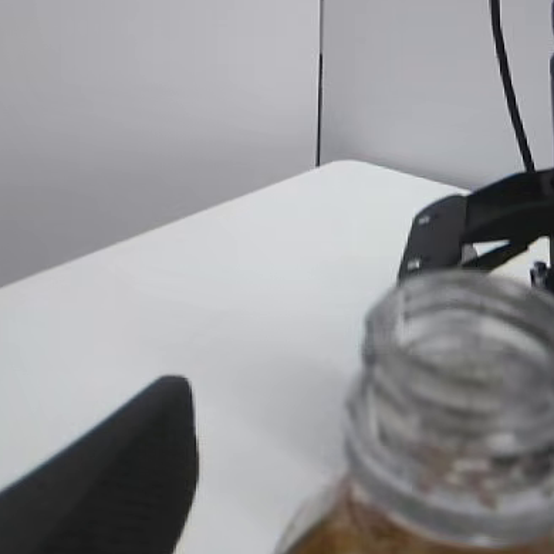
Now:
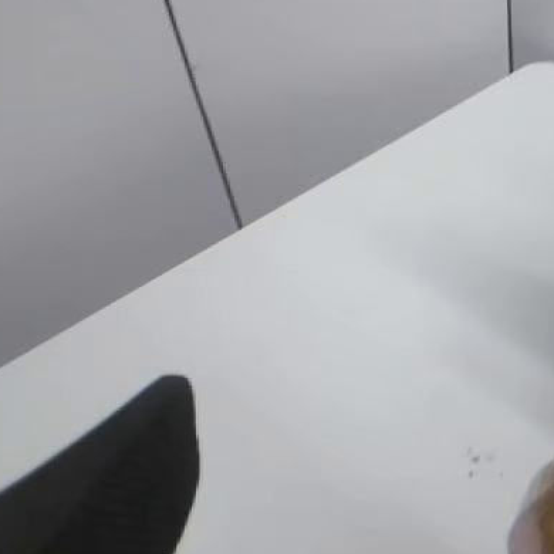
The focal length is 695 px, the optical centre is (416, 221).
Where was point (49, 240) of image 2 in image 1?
out of view
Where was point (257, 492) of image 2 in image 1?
out of view
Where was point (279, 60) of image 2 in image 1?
out of view
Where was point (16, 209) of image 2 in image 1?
out of view
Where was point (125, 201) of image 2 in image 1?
out of view
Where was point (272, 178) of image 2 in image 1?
out of view
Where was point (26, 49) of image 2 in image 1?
out of view
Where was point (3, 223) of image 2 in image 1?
out of view
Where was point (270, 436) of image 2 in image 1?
out of view
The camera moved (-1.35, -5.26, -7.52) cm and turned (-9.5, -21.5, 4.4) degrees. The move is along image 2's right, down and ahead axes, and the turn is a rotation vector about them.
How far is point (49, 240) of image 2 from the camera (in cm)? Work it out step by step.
Match in image 1: out of view, so can't triangulate
Depth: about 53.1 cm
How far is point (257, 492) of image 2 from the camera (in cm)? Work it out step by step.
Match in image 1: out of view, so can't triangulate
Depth: about 35.6 cm
